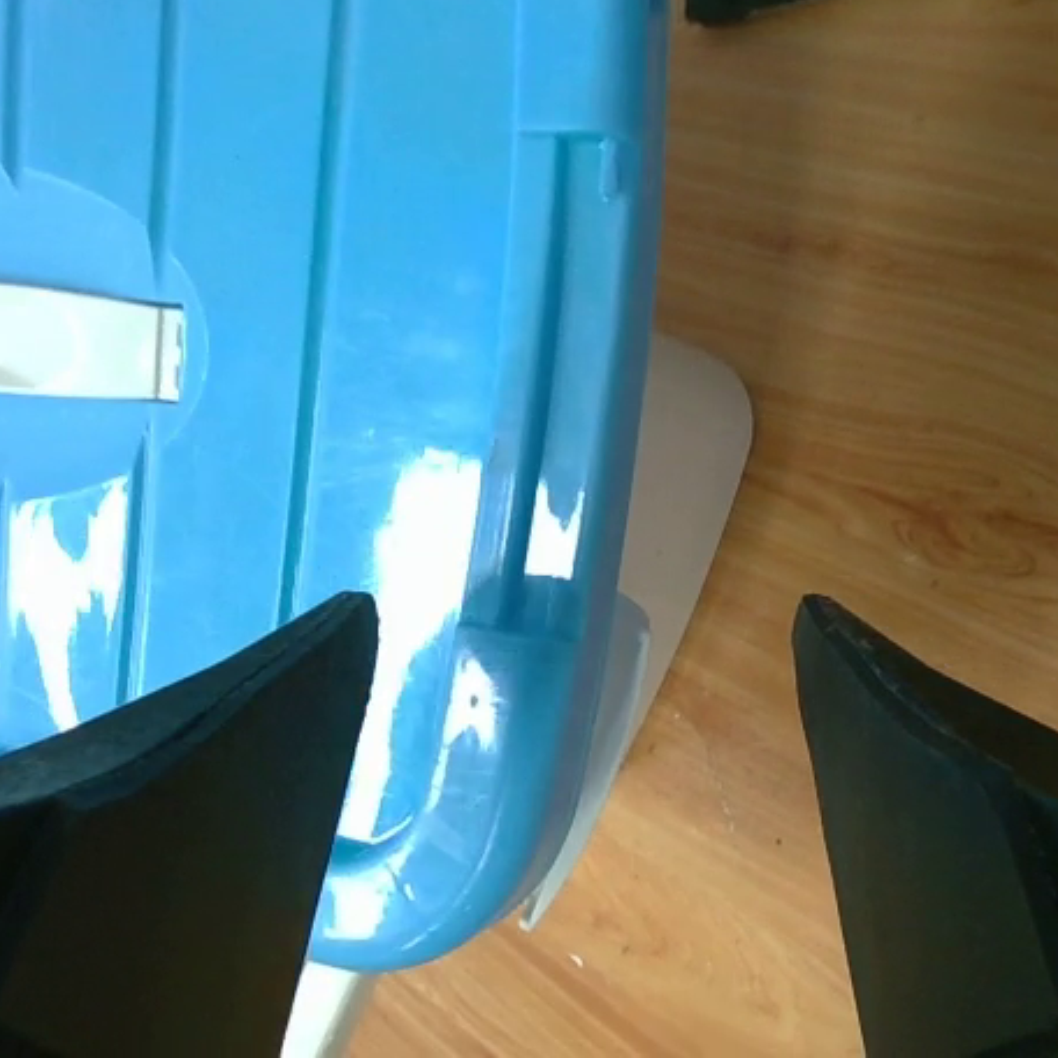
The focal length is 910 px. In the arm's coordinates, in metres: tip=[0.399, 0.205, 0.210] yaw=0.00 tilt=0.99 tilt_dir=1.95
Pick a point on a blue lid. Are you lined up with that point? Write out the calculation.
Blue lid: at (281, 233)
Going straight down, the gripper lands at: (867, 561)
Offset right in the picture ≈ -0.070 m
Offset up in the picture ≈ 0.073 m
Picture right, in the arm's axes = (cos(yaw), sin(yaw)) = (cos(0.00), sin(0.00)) = (1.000, 0.000)
Picture up, in the arm's axes = (-sin(yaw), cos(yaw)) = (0.000, 1.000)
Move = offset right · picture right + offset up · picture up = -0.070 · (1.000, 0.000) + 0.073 · (0.000, 1.000) = (-0.070, 0.073) m
New position = tip + move = (0.399, 0.205) + (-0.070, 0.073) = (0.329, 0.278) m
Distance to move = √((-0.070)² + 0.073²) = 0.101 m
Lined up (within 0.02 m)? 0.101 ≥ 0.02, so no
